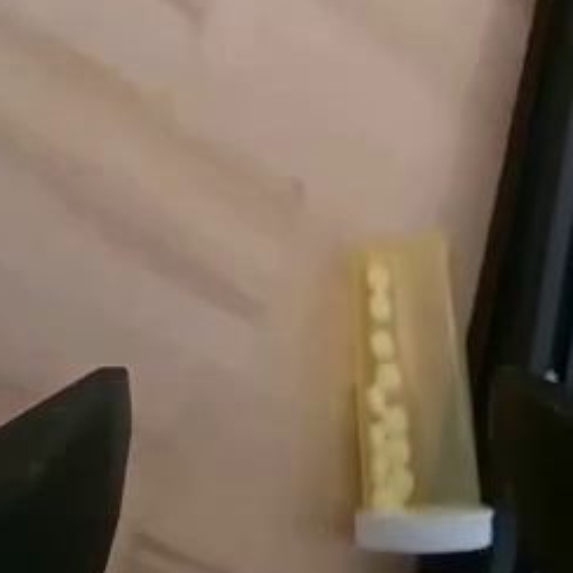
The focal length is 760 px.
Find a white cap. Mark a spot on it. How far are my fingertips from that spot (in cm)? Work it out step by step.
Where the fingertips would meet: pixel (322, 390), depth ≈ 10.9 cm
White cap: pixel (437, 529), depth ≈ 15.2 cm
Forward = object depth - fingertip depth = 15.2 - 10.9 = 4.3 cm
Right of the fingertips ≈ 2.7 cm
Down from the fingertips ≈ 3.5 cm
Distance = √(forward² + right² + down²) = √(4.3² + 2.7² + 3.5²) = 6.2 cm
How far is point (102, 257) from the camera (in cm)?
14.3
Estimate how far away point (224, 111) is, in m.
0.164
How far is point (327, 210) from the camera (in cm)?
17.4
